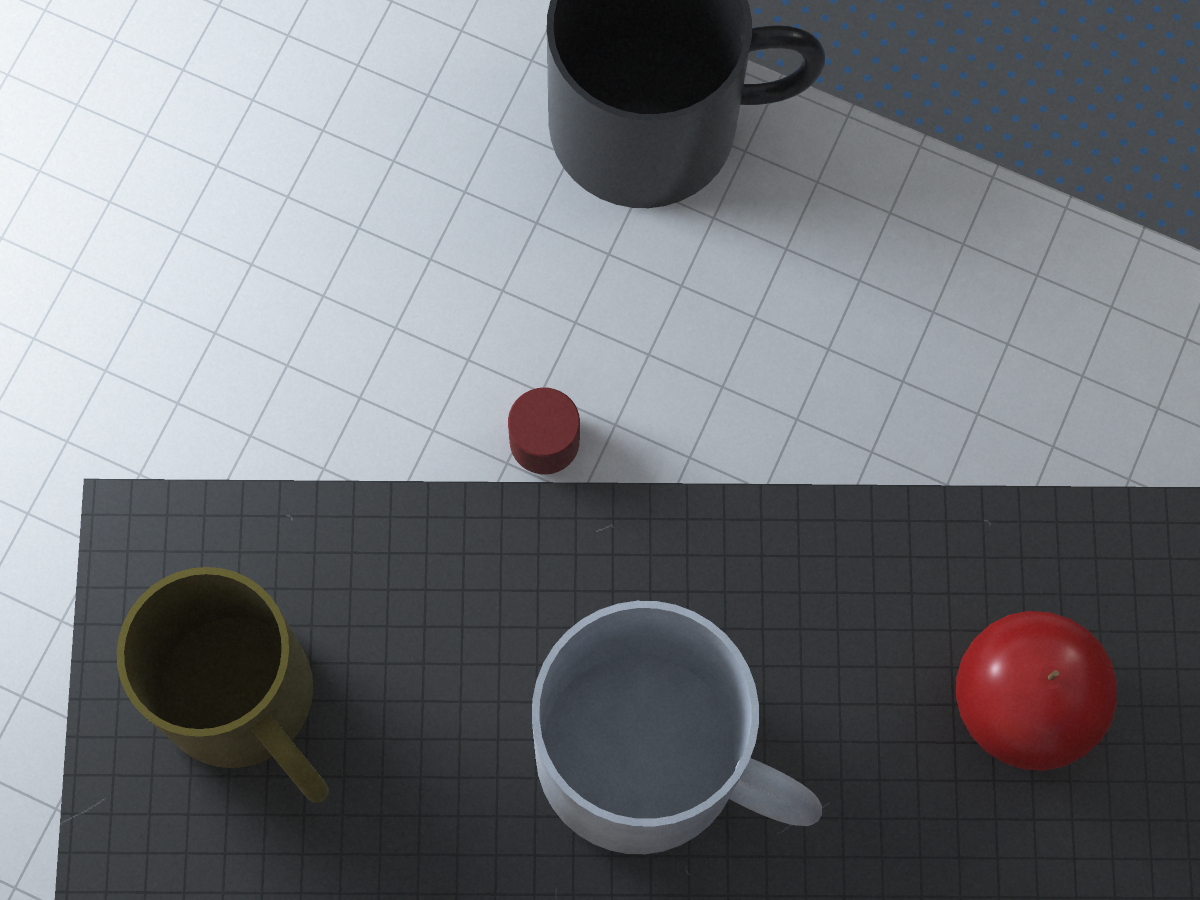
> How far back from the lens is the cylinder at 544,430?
1009 mm
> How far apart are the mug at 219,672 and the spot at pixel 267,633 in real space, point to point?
27 mm
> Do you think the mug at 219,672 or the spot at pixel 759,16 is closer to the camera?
the mug at 219,672
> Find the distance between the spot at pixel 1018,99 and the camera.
2125 mm
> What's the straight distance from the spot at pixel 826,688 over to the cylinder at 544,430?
170 mm
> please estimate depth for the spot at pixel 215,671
1005 mm
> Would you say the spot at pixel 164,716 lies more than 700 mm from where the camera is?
yes
